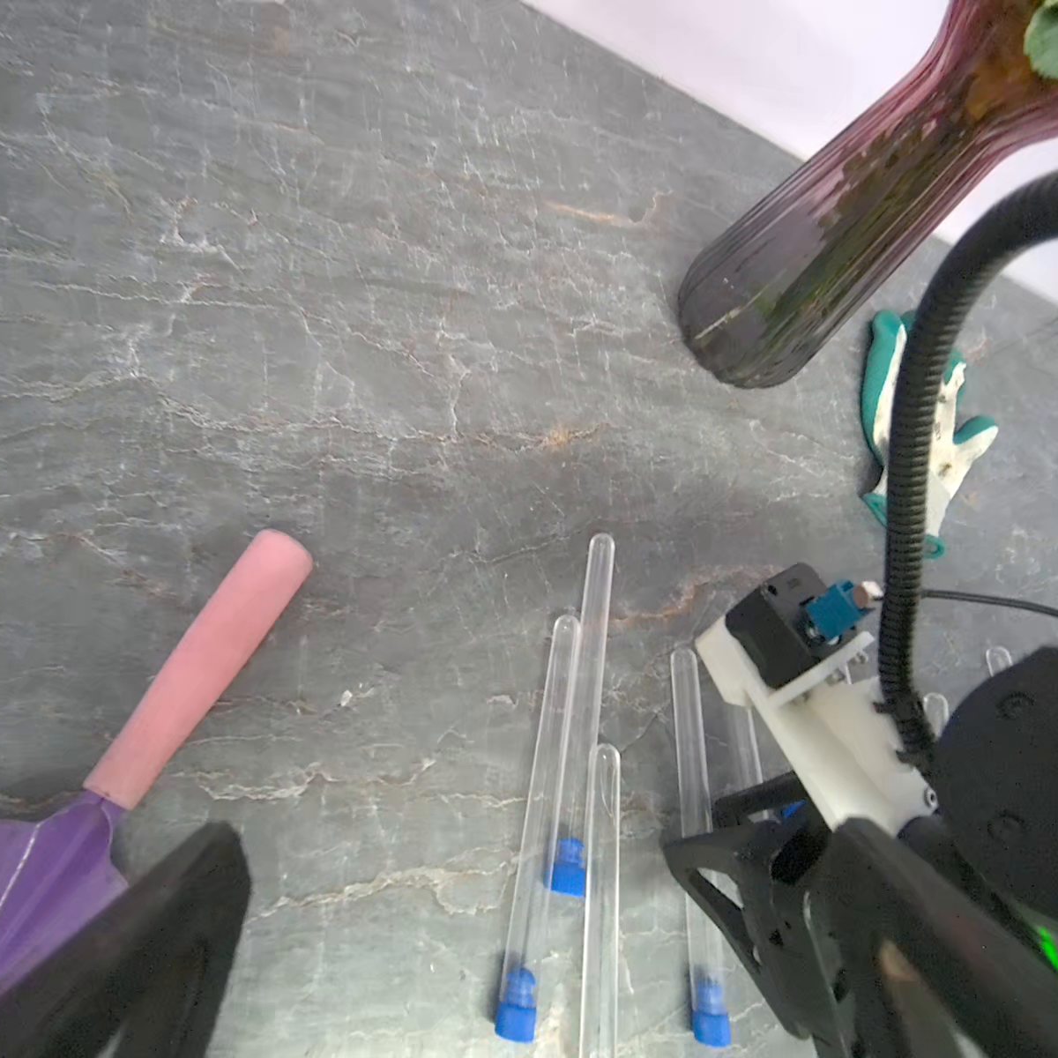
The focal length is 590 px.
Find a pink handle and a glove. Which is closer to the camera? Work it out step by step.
Pink handle: at (242, 611), depth ≈ 22.3 cm
Glove: at (958, 446), depth ≈ 47.2 cm
Compare the depths: 22.3 < 47.2
Closer: pink handle
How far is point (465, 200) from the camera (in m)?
0.370
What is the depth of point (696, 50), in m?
0.513
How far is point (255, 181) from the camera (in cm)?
31.5
